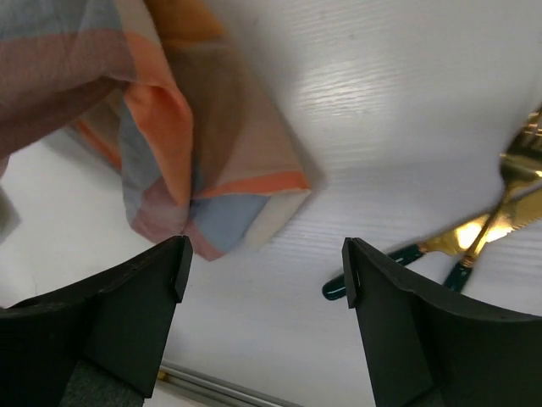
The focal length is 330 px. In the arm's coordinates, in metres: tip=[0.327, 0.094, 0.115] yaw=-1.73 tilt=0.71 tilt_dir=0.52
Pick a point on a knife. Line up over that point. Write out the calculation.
Knife: at (522, 211)
Where the gripper would land: (340, 186)
Offset right in the picture ≈ 0.106 m
Offset up in the picture ≈ 0.000 m
Picture right, in the arm's axes = (cos(yaw), sin(yaw)) = (cos(-1.73), sin(-1.73)) = (-0.159, -0.987)
Picture up, in the arm's axes = (-sin(yaw), cos(yaw)) = (0.987, -0.159)
Move = offset right * picture right + offset up * picture up = 0.106 * (-0.159, -0.987) + 0.000 * (0.987, -0.159) = (-0.017, -0.105) m
New position = tip + move = (0.327, 0.094) + (-0.017, -0.105) = (0.310, -0.011) m
Distance to move = sqrt((-0.017)^2 + (-0.105)^2) = 0.106 m
Lined up to begin with (within 0.02 m)? 0.106 >= 0.02, so no
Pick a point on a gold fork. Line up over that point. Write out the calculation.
Gold fork: at (522, 157)
Where the gripper would land: (340, 186)
Offset right in the picture ≈ 0.100 m
Offset up in the picture ≈ 0.031 m
Picture right, in the arm's axes = (cos(yaw), sin(yaw)) = (cos(-1.73), sin(-1.73)) = (-0.159, -0.987)
Picture up, in the arm's axes = (-sin(yaw), cos(yaw)) = (0.987, -0.159)
Move = offset right * picture right + offset up * picture up = 0.100 * (-0.159, -0.987) + 0.031 * (0.987, -0.159) = (0.015, -0.104) m
New position = tip + move = (0.327, 0.094) + (0.015, -0.104) = (0.342, -0.010) m
Distance to move = sqrt(0.015^2 + (-0.104)^2) = 0.105 m
Lined up to begin with (within 0.02 m)? 0.105 >= 0.02, so no
